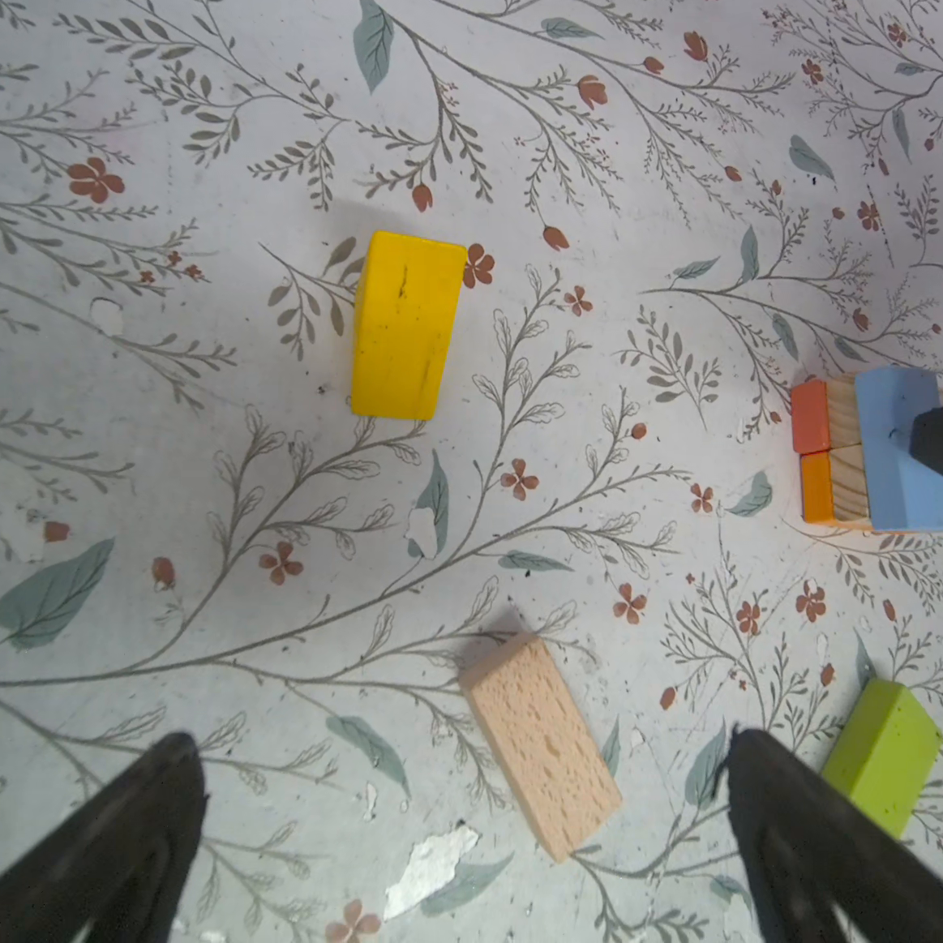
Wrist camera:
**Asked to hand over the left-hand one of the two as seen in the picture, which would you give, the light blue block @ (910, 491) or the yellow block @ (407, 292)?**
The yellow block.

**Which sits closer to the frame's right border: the orange block @ (812, 424) or the tan block @ (515, 691)?**
The orange block.

**Splitting the image with a vertical line between the tan block @ (515, 691) and the orange block @ (812, 424), is the tan block @ (515, 691) in the left or right part?**
Left.

**To close the horizontal gap between the light blue block @ (910, 491) and the gripper by moving only the light blue block @ (910, 491), should it be shifted left or right?**
Left.

